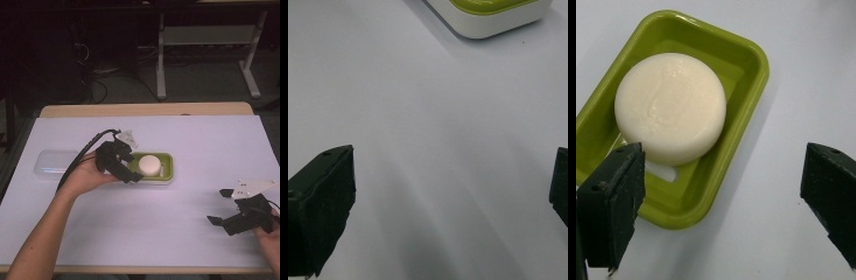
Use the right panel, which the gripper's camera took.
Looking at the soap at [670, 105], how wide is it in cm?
Around 6.2 centimeters, I'd say.
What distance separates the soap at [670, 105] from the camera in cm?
Around 14.3 centimeters.
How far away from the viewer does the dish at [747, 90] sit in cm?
The dish at [747, 90] sits about 17.2 centimeters away.
